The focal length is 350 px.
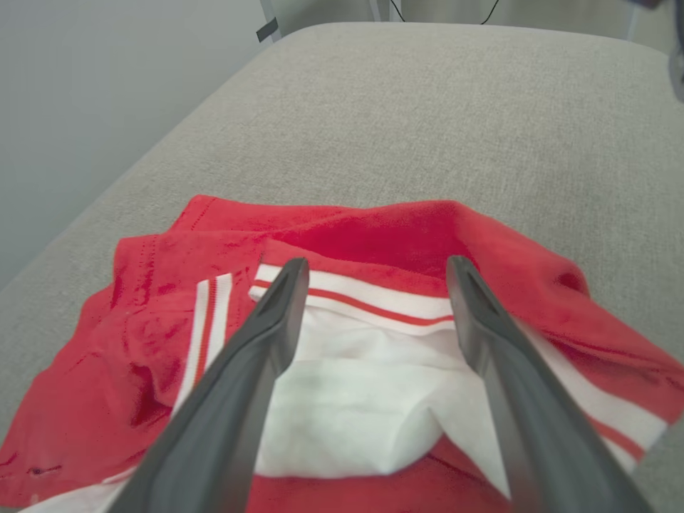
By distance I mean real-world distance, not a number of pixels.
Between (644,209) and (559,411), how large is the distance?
10.18 inches

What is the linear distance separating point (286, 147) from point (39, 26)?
0.33 metres

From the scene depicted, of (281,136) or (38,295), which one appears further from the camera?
(281,136)

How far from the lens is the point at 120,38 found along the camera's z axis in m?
0.45

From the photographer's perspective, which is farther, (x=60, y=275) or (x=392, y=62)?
(x=392, y=62)

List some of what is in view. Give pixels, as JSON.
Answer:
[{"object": "garment", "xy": [350, 405]}]

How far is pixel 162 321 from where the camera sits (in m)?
0.17

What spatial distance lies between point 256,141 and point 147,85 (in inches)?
11.76

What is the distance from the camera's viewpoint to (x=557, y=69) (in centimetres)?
34.5

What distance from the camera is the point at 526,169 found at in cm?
26.1

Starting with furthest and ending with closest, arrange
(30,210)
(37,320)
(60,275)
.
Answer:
(30,210), (60,275), (37,320)

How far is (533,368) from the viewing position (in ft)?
0.21

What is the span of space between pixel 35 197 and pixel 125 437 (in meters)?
0.43

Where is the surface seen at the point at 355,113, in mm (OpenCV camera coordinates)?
(13, -141, 334)

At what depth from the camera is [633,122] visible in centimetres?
28.5

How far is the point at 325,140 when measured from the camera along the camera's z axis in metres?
0.31

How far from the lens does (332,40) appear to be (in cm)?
45.6

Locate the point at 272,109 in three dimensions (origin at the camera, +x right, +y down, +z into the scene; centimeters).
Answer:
(-7.3, -15.5, 36.2)
